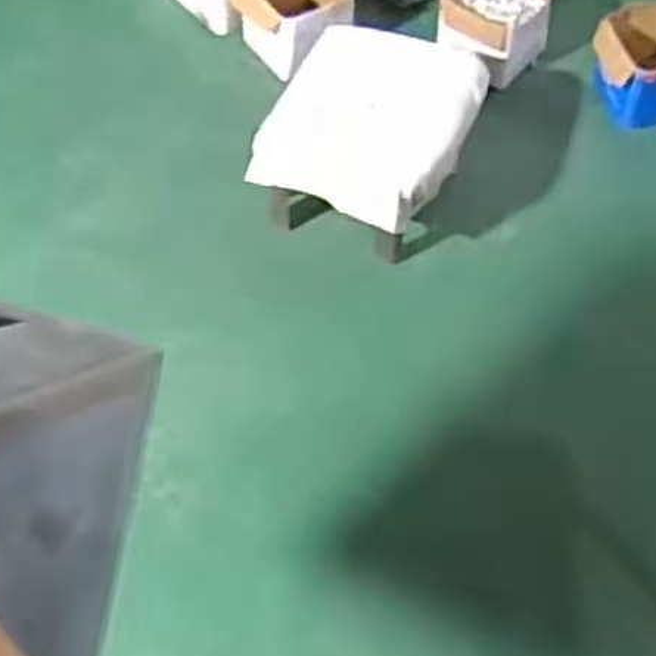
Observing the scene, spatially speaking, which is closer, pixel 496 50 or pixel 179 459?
pixel 179 459

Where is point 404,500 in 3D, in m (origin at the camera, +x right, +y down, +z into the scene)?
(0.090, 0.202, 1.232)

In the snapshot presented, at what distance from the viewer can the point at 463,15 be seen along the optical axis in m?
1.573

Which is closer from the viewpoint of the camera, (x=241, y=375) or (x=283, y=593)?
(x=283, y=593)

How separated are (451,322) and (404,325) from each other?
0.063m

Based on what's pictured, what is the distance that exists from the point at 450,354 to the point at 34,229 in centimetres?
59.4

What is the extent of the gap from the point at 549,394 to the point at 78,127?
2.620 ft

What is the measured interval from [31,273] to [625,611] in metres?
0.848

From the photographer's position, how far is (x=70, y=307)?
4.521 ft

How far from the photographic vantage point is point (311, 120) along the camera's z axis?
135.8cm

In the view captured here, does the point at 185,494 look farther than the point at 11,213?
No

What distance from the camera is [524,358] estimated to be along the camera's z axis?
1369 mm

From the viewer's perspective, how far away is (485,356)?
138.5 cm

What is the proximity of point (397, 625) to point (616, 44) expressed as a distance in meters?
0.886

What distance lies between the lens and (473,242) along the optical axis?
139.3cm

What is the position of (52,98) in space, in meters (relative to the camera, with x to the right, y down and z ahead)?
(-0.428, -0.357, 1.638)

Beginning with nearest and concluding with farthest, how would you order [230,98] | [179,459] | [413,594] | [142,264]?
1. [413,594]
2. [179,459]
3. [142,264]
4. [230,98]

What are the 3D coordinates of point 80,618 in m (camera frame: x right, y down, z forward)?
(-0.094, 0.110, 0.399)

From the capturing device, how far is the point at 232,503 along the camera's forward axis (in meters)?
1.234

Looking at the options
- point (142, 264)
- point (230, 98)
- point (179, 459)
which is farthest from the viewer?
point (230, 98)

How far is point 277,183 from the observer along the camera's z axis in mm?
1345

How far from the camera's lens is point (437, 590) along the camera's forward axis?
3.837ft

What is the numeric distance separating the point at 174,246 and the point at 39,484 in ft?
3.678
